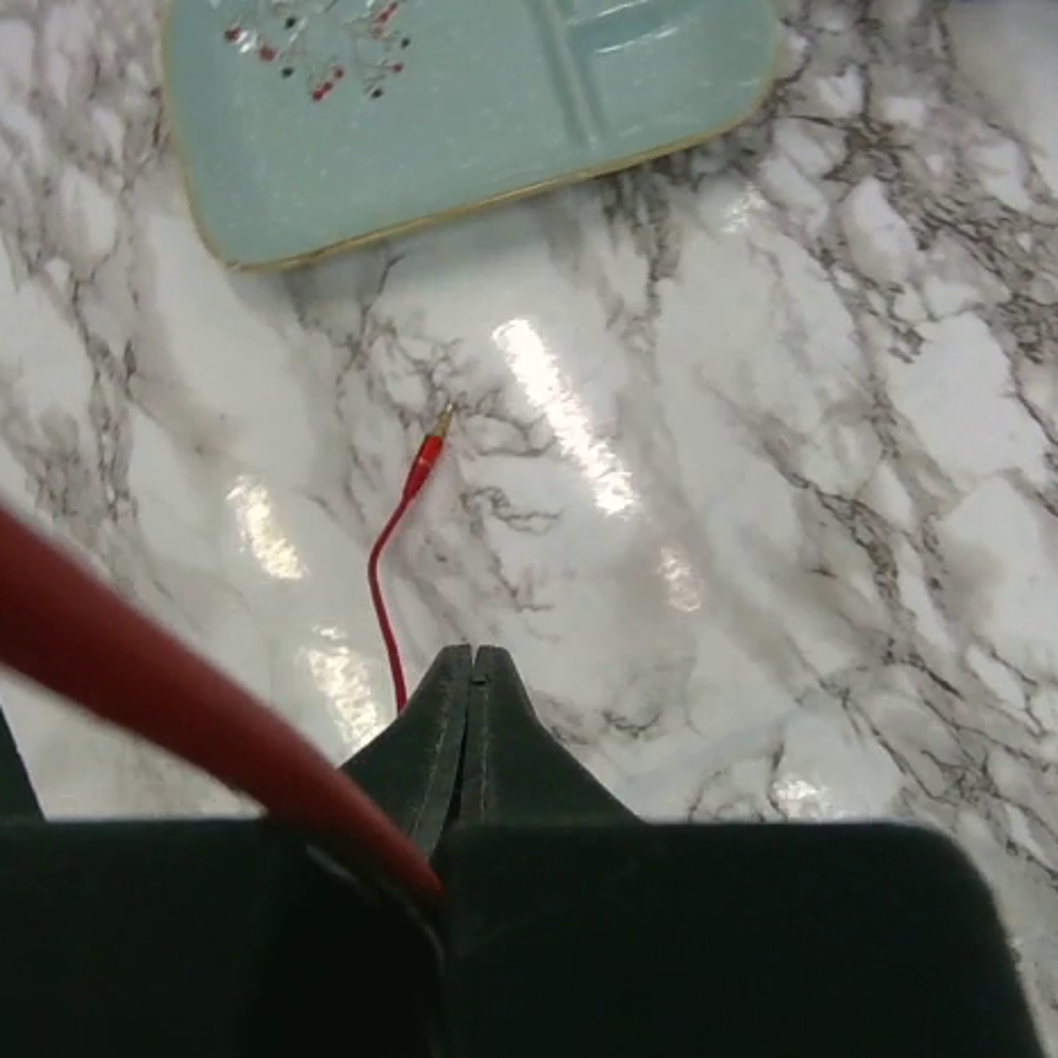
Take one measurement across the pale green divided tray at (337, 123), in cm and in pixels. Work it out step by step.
True size ≈ 20.1 cm
Edges: (173, 132), (718, 132)
Size in pixels = 718 - 173 = 545 px
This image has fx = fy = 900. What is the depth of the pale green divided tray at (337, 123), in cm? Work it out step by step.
Distance = focal length · true size / size in pixels = 900 · 20.1 / 545 = 33.2 cm
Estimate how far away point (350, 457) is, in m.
0.330
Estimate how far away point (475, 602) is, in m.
0.315
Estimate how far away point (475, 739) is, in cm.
10.1
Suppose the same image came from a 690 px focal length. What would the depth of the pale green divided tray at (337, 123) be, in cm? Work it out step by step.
Distance = focal length · true size / size in pixels = 690 · 20.1 / 545 = 25.4 cm
